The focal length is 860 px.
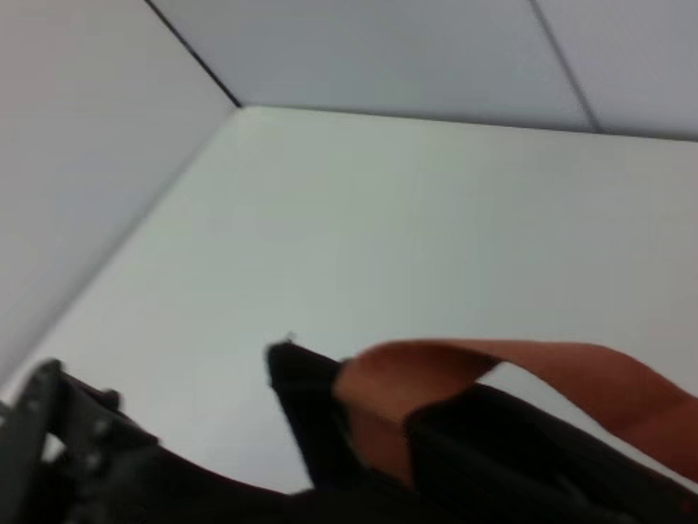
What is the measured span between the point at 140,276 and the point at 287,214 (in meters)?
0.157

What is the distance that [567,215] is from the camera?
1.698 ft

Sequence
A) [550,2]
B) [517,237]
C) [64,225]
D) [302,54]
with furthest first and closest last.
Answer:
[64,225] > [302,54] > [517,237] > [550,2]

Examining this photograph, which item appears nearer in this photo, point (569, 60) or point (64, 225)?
point (569, 60)

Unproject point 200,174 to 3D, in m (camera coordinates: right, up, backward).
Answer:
(-0.141, 0.083, -0.811)

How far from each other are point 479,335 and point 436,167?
163 millimetres

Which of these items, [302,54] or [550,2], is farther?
[302,54]

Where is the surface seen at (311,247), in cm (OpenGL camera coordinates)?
(-2.8, 1.1, -64.0)

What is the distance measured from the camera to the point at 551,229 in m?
0.517

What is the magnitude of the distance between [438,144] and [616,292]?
21.2 centimetres

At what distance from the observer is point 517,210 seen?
1.782ft

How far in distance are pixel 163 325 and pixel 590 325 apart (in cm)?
35.5

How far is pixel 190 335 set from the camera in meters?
0.655

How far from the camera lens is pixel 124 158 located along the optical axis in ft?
2.619

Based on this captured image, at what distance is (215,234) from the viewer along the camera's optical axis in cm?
72.7

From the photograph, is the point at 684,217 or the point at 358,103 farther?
the point at 358,103

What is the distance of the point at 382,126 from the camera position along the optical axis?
690 mm

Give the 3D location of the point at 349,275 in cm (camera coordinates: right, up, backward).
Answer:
(0.1, -0.9, -59.4)

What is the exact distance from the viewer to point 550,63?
20.17 inches

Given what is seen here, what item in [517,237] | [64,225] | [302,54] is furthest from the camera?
[64,225]

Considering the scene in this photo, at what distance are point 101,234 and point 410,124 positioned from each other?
31.9cm

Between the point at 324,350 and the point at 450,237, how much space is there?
111 millimetres

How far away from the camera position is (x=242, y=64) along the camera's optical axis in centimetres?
76.2
